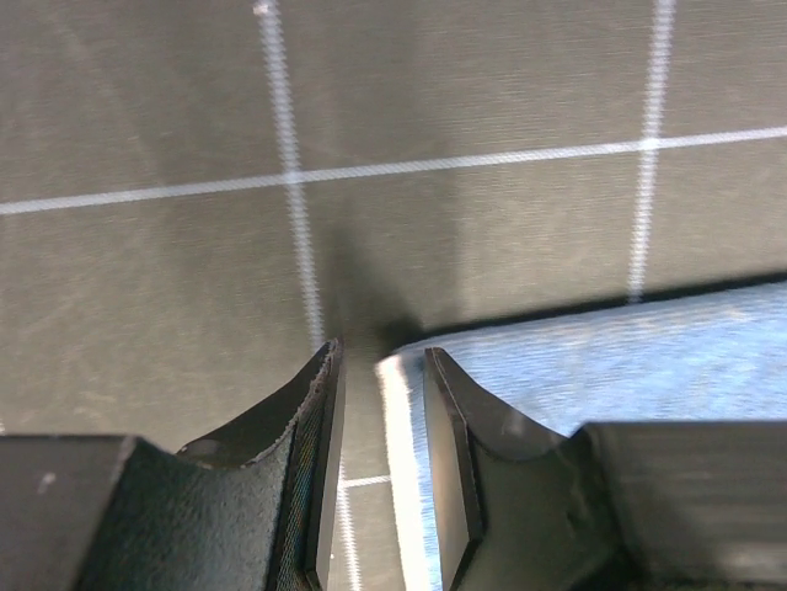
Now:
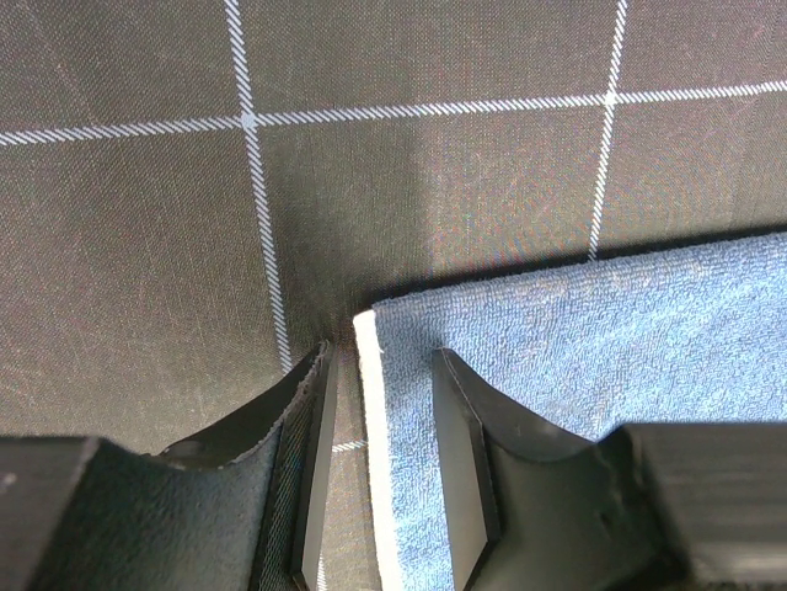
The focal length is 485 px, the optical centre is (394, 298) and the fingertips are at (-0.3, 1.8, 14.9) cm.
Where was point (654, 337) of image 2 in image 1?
[695, 385]
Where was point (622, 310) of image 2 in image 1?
[655, 356]
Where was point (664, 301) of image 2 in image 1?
[702, 346]
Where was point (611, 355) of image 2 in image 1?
[647, 403]
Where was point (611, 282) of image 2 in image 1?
[640, 328]
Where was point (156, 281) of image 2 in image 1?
[211, 321]
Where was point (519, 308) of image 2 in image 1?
[541, 353]
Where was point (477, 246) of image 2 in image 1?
[512, 290]
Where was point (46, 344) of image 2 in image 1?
[117, 374]
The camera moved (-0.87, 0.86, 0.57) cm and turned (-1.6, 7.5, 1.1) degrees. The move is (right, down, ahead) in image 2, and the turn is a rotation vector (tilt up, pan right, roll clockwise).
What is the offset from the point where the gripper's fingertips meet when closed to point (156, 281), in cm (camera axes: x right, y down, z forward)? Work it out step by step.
Same point in image 1: (211, 321)
Lens distortion: small
Corrected for the turn = (211, 321) rotated by (1.6, -7.5, -1.1) degrees = (135, 313)
Shift in y = 313 - 281 = 32 px
Pixels from centre = 313 - 298 = 15 px
Depth = (focal length × move down - pixels from centre × move ahead) / shift = (485 × 0.86 - 15 × 0.57) / 32 = (417.1 - 8.55) / 32 = 408.55 / 32 = 12.8 cm
Right of the camera = (x - centre x) × depth / focal length = (156 - 394) × 12.8 / 485 = -6.3 cm
Down from the camera = (y - centre y) × depth / focal length = (281 - 298) × 12.8 / 485 = -0.4 cm
From the fingertips = (right, down, depth) - fingertips = (-6.3, -0.4, 12.8) - (-0.3, 1.8, 14.9) = (-6.0, -2.2, -2.1) cm
If I closed now, would that point be between the fingertips? no
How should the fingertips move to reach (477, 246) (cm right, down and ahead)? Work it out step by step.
Same point in image 1: (512, 290)
Lens distortion: small
Corrected for the turn = (512, 290) rotated by (1.6, -7.5, -1.1) degrees = (446, 275)
Shift in x = 446 - 477 = -31 px
Pixels from centre = 446 - 394 = 52 px
Depth = (focal length × move right - pixels from centre × move ahead) / shift = (485 × (-0.87) - 52 × 0.57) / (-31) = (-421.95 - 29.64) / (-31) = -451.59 / (-31) = 14.6 cm
Right of the camera = (x - centre x) × depth / focal length = (477 - 394) × 14.6 / 485 = 2.5 cm
Down from the camera = (y - centre y) × depth / focal length = (246 - 298) × 14.6 / 485 = -1.6 cm
From the fingertips = (right, down, depth) - fingertips = (2.5, -1.6, 14.6) - (-0.3, 1.8, 14.9) = (2.8, -3.4, -0.3) cm
If I closed now, would that point be between the fingertips? no
